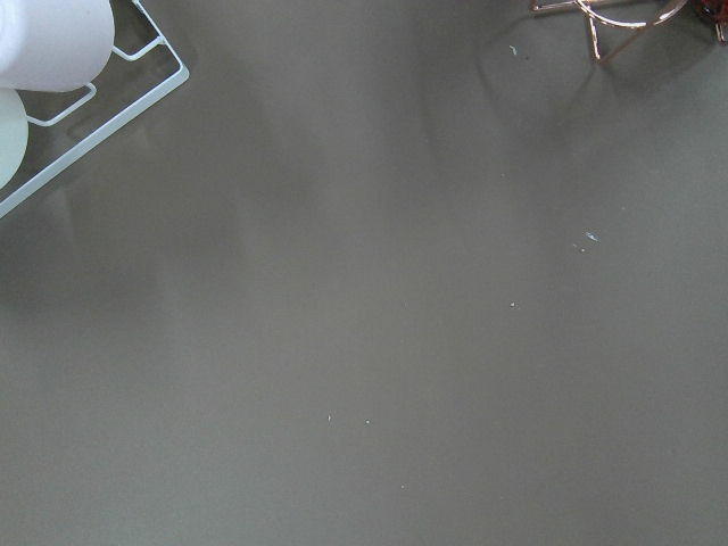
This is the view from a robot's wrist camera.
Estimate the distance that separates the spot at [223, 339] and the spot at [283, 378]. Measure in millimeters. 50mm.
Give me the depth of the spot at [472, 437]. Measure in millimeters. 373mm.
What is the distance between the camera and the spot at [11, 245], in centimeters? 37.1cm.
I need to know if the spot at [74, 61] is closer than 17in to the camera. Yes.
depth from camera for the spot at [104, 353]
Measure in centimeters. 37.2cm.
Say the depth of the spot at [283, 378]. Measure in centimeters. 37.2cm.
